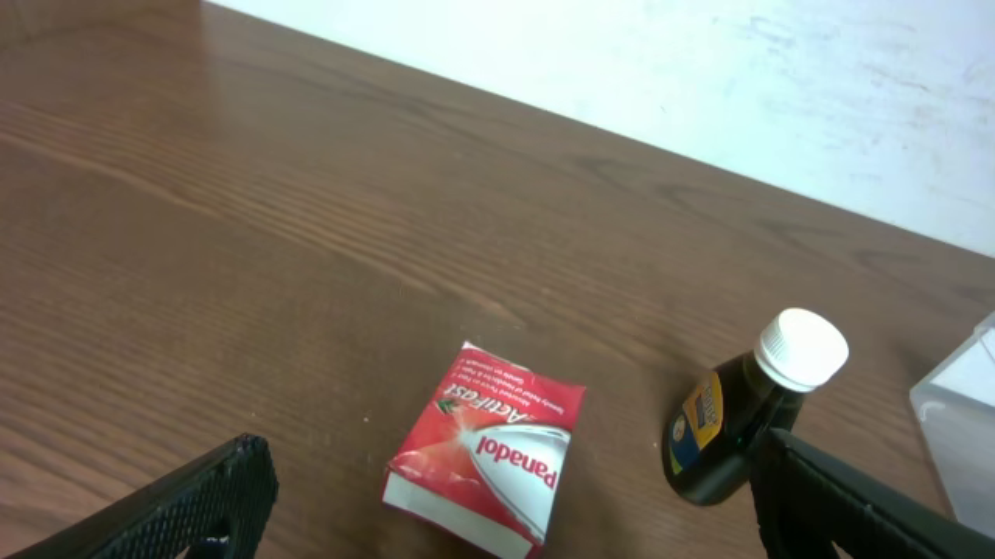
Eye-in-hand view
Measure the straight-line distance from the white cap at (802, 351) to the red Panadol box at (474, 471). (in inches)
5.7 inches

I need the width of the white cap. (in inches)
1.2 inches

